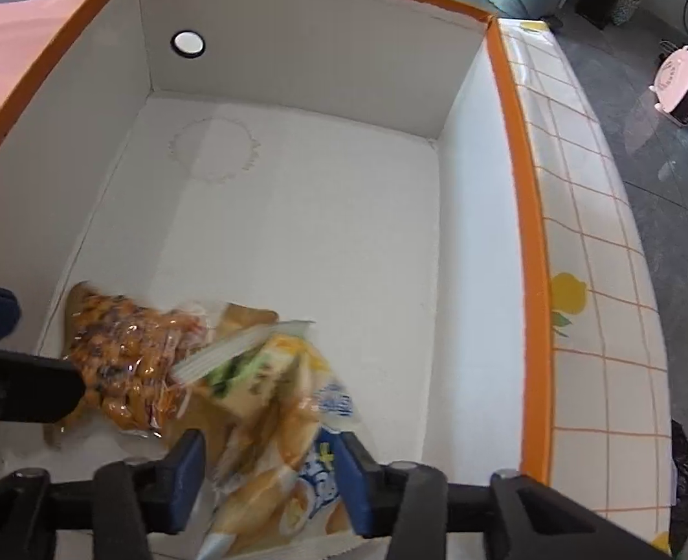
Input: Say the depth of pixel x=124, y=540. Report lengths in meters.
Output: 0.058 meters
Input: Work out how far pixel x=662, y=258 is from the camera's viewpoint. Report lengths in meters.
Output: 0.995 meters
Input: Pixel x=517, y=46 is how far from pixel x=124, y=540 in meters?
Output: 0.536 meters
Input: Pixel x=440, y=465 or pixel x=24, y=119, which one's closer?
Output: Pixel x=24, y=119
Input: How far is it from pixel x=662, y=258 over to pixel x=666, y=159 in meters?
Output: 0.420 meters
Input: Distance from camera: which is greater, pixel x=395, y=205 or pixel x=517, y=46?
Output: Pixel x=517, y=46
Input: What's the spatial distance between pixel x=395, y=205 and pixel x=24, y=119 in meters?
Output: 0.221 meters
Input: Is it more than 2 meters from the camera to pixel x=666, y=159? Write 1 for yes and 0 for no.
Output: 0
